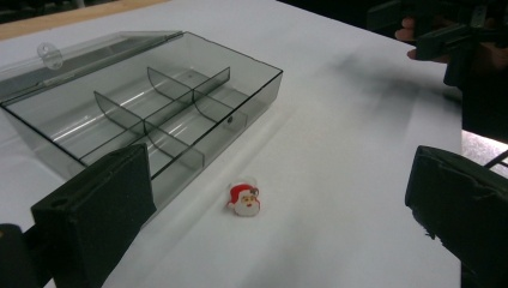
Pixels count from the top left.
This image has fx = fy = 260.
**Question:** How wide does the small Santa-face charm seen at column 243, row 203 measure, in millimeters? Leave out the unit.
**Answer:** 18

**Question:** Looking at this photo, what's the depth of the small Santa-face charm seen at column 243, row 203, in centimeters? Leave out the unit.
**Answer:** 17.9

